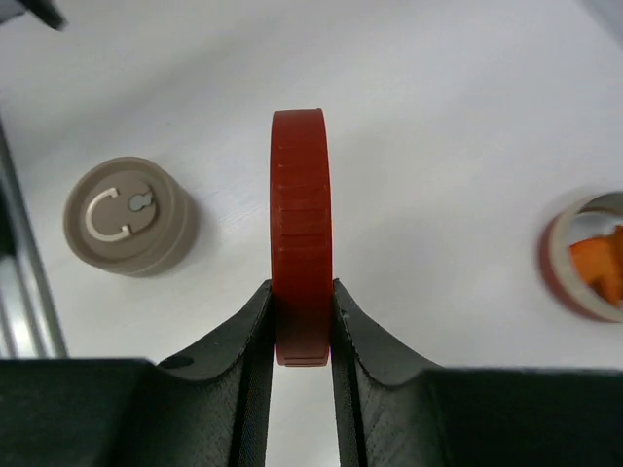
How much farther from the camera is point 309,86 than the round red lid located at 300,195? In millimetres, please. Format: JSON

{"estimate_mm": 326}

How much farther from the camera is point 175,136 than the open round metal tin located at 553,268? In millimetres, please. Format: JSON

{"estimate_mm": 117}

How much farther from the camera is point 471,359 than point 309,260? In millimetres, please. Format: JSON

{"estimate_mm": 227}

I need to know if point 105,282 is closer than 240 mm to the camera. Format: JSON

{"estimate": false}

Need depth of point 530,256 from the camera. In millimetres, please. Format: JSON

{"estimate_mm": 370}

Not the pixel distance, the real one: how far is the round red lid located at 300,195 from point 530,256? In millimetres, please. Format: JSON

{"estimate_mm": 330}

